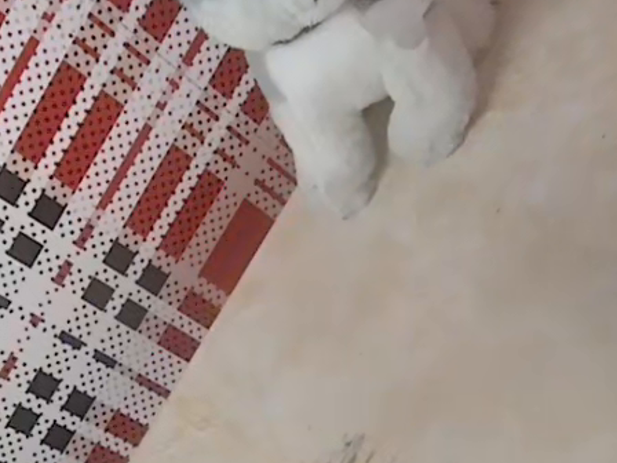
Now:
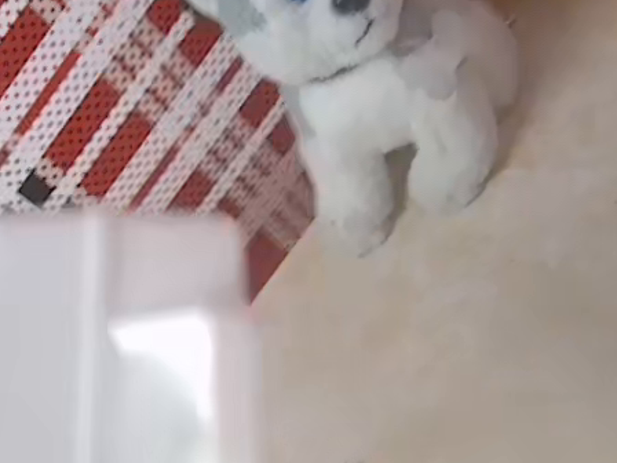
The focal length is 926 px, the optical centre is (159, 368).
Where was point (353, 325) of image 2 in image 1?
[343, 291]
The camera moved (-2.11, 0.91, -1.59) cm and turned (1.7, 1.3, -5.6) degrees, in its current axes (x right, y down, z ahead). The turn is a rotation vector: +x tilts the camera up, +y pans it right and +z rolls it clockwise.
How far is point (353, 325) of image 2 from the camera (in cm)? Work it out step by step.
In image 1: (343, 291)
Lens distortion: small
Corrected for the turn = (343, 291) rotated by (-1.7, -1.3, 5.6) degrees = (326, 336)
Parallax in x = 326 - 353 = -27 px
Pixels from centre = 326 - 159 = 167 px
Depth = (focal length * move right - pixels from centre * move ahead) / parallax = (926 * (-2.11) - 167 * (-1.59)) / (-27) = (-1953.86 - (-265.53)) / (-27) = -1688.33 / (-27) = 62.5 cm
